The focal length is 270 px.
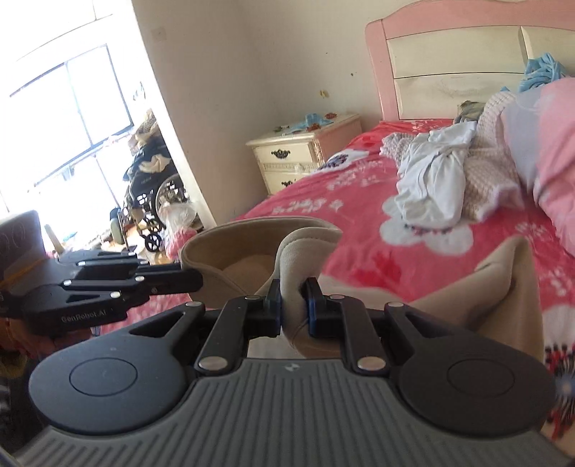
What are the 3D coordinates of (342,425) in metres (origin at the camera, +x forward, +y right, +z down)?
(0.039, 0.009, 0.037)

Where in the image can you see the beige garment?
[306, 244]

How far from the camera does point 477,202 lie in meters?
0.40

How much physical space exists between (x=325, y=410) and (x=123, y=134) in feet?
10.27

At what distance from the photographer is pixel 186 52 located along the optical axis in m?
1.25

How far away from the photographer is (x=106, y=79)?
212.9cm

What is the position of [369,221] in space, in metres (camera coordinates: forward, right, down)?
(0.536, 0.158, -0.006)

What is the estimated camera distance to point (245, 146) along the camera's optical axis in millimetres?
1609

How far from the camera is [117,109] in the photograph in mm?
2302

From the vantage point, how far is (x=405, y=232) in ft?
1.52

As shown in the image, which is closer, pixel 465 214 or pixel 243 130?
pixel 465 214

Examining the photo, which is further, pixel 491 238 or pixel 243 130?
pixel 243 130

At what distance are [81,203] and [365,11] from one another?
2.96 metres

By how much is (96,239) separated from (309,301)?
118.30 inches

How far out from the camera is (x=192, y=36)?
1.24 m

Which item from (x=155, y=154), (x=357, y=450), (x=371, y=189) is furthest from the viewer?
(x=155, y=154)

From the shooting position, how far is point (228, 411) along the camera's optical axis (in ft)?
0.14

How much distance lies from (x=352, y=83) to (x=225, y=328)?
1481 millimetres
